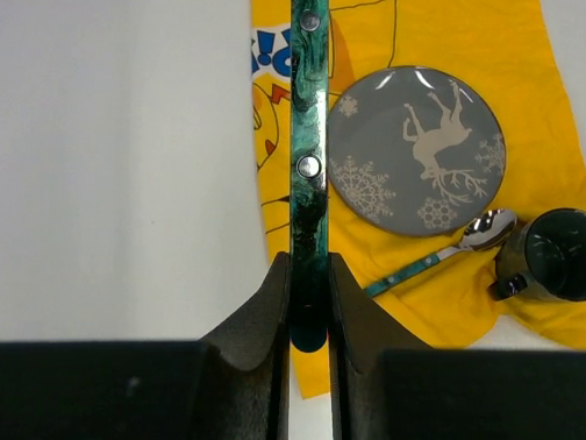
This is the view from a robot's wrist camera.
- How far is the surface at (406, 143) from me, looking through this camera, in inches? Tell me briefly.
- The distance from the camera to the surface at (406, 143) is 21.0in.
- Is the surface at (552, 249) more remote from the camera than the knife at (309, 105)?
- Yep.
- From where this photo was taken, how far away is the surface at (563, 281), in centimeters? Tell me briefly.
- The distance from the camera to the surface at (563, 281) is 45.8cm.
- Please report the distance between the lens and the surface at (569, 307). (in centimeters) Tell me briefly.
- The z-distance from the camera to the surface at (569, 307) is 47.7cm.
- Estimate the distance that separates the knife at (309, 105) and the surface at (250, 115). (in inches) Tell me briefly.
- Taking depth into account, the knife at (309, 105) and the surface at (250, 115) are 17.0in apart.
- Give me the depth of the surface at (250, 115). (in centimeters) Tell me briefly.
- The surface at (250, 115) appears at a camera distance of 55.8cm.
